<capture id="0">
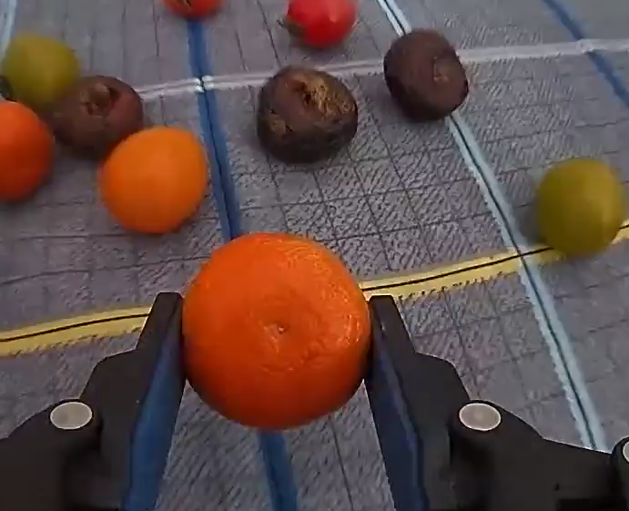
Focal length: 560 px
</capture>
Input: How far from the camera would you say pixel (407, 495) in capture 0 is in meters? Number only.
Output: 0.079
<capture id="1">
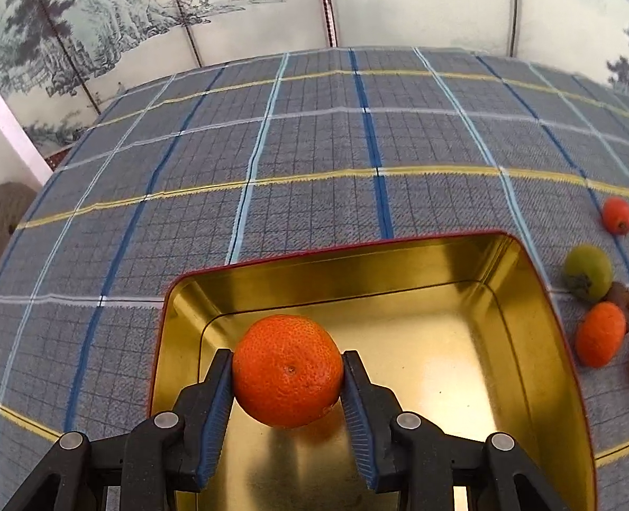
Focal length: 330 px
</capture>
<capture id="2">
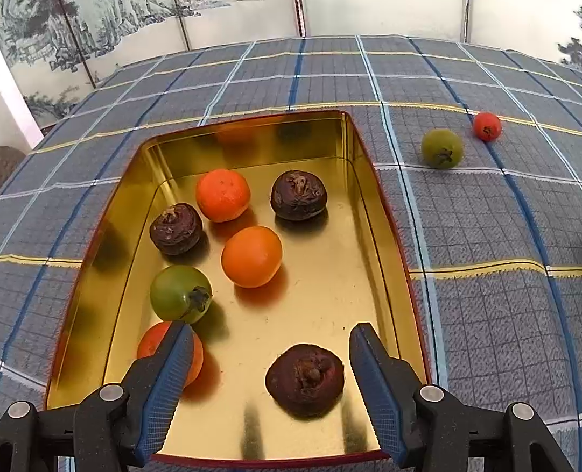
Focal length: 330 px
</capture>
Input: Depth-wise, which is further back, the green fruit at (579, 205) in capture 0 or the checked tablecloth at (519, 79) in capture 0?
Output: checked tablecloth
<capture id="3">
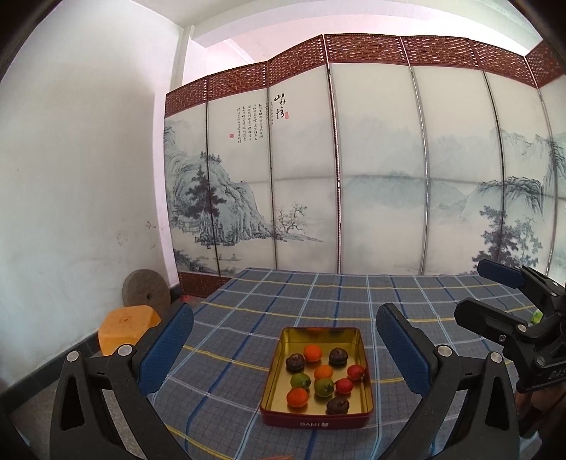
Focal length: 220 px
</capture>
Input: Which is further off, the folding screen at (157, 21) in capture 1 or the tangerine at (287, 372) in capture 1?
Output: folding screen
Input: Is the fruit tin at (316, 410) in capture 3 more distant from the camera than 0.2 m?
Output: yes
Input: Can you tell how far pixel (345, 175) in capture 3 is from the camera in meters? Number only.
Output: 1.082
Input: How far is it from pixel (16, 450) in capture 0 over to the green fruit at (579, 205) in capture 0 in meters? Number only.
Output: 0.182
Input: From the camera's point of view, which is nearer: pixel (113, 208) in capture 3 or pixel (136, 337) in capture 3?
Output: pixel (136, 337) in capture 3
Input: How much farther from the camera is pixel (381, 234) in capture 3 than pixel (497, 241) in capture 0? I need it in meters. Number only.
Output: 0.893
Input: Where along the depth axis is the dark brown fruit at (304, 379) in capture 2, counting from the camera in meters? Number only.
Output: 0.142
